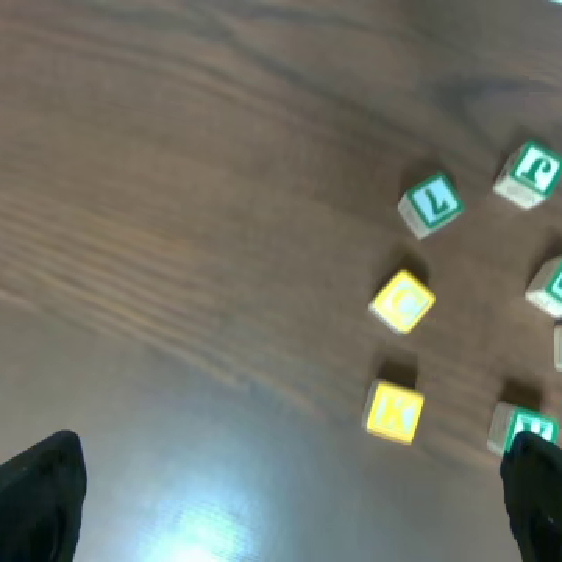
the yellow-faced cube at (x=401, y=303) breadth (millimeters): 34
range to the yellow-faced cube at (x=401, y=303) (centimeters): 32.8
